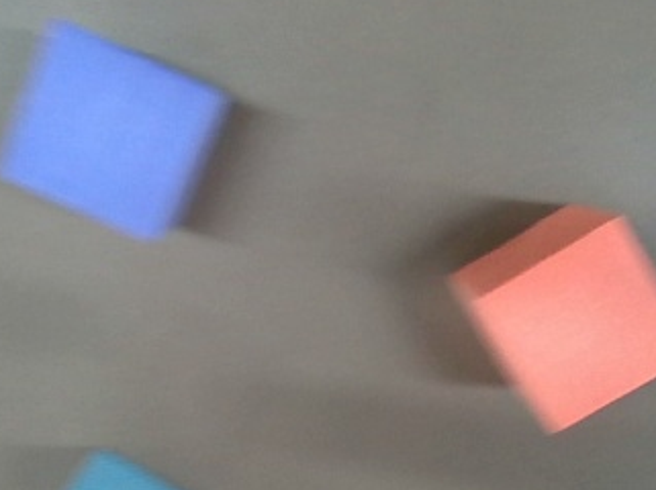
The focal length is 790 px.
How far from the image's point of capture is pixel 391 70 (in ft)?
1.122

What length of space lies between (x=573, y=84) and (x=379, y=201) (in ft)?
0.312

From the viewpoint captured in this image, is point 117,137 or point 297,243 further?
point 297,243

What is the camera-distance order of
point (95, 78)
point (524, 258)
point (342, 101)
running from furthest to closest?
point (342, 101), point (524, 258), point (95, 78)

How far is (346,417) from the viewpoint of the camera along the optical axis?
36.1cm

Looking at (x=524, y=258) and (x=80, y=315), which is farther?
(x=80, y=315)

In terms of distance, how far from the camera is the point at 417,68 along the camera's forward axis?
342 millimetres

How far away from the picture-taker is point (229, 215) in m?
0.348

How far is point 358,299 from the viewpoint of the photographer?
1.161ft

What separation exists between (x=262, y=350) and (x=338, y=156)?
9.3 cm

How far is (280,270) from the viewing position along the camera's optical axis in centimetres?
35.1

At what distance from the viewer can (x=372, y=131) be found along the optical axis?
1.131 feet

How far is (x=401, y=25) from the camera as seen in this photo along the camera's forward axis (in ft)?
1.115

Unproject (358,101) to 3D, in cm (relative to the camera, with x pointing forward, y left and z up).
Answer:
(34.3, -1.3, 6.1)

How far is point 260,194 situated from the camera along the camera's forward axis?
0.347m

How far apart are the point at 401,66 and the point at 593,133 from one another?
88mm

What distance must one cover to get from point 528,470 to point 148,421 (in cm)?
17.9

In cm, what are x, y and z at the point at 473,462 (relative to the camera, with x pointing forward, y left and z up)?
(36.5, -6.8, -10.2)

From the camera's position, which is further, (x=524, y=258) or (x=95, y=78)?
(x=524, y=258)

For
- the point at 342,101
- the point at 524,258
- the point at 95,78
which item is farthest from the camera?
the point at 342,101

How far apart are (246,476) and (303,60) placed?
0.622 ft

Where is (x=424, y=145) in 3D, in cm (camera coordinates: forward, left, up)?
(34.6, -4.1, 4.2)

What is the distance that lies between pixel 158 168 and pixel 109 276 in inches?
3.30
